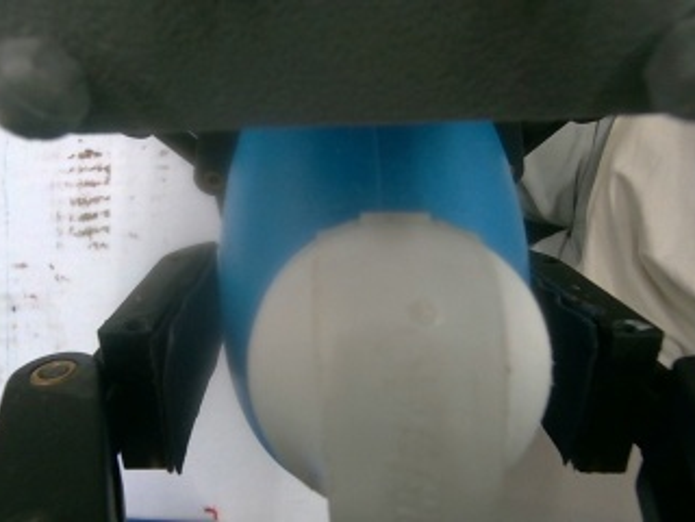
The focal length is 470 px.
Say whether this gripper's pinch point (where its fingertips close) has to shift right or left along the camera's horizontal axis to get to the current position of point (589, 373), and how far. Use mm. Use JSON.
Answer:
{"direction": "right", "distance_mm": 36}

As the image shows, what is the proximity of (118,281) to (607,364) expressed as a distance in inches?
12.92

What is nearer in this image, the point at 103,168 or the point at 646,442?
the point at 646,442

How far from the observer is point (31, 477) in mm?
50

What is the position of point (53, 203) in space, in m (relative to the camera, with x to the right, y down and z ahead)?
(-0.215, -0.042, 0.327)

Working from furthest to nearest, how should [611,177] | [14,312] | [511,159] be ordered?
1. [611,177]
2. [14,312]
3. [511,159]

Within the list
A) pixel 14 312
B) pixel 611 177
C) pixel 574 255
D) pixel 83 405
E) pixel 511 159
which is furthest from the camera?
pixel 574 255

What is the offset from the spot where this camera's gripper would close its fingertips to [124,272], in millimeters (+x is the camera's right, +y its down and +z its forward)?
(-162, 1, 216)

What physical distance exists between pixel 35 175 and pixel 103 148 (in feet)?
0.17

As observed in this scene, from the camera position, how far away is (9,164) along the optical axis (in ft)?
1.07

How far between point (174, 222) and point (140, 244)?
0.03 m

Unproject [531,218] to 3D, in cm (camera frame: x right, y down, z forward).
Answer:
(20.6, -4.8, 55.1)

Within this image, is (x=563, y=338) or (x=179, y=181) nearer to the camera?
(x=563, y=338)

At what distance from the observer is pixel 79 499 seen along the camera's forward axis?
1.89 inches

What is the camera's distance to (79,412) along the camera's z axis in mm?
60

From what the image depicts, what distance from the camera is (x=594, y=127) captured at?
0.46 meters

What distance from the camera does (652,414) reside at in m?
0.07

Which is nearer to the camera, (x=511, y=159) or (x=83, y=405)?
(x=83, y=405)

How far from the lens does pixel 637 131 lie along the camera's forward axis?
16.81 inches

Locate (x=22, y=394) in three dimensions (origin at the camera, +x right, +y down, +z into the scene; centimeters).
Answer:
(-4.5, 1.9, 6.2)

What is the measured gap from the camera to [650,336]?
7.2 cm

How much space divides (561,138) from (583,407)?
44.3cm

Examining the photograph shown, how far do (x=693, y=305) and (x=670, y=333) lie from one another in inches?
1.22

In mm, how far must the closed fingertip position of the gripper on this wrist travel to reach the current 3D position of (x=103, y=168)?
289

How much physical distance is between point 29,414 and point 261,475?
310 millimetres

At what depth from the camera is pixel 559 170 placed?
0.48 metres

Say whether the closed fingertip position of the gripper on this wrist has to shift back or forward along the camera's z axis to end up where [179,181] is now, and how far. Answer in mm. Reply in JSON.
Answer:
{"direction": "forward", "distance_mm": 218}
